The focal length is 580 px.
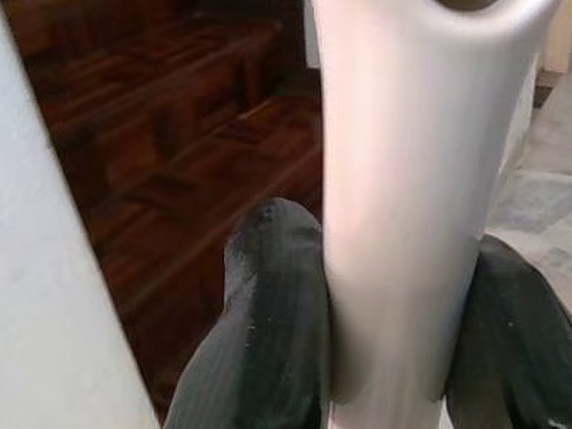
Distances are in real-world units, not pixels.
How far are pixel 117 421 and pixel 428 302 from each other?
0.434m

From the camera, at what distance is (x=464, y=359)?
0.251ft

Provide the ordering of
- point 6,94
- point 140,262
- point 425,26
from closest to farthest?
point 425,26, point 6,94, point 140,262

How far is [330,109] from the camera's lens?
0.216 feet

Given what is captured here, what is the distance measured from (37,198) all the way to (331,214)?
1.065 ft

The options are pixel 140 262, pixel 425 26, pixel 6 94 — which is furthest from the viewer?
pixel 140 262

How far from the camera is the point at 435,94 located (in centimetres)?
5.8

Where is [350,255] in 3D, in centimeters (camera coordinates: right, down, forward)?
(0.8, 0.5, 7.1)

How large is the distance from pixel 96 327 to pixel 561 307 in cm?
39.0

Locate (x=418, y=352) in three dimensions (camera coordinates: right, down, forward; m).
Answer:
(0.018, 0.019, 0.079)

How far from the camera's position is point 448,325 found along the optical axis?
7.7 cm

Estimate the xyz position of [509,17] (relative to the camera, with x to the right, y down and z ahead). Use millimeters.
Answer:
(22, -19, 55)

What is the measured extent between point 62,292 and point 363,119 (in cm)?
36.4

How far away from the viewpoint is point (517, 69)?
5.8cm

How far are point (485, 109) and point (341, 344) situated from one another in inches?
1.53

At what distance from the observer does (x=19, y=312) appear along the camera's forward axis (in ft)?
1.202

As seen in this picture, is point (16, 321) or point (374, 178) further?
point (16, 321)

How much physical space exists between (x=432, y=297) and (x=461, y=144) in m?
0.021

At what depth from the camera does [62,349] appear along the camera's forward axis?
1.307 feet

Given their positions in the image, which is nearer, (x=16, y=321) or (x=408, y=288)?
(x=408, y=288)

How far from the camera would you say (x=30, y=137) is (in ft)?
1.135

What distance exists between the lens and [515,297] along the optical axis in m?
0.071
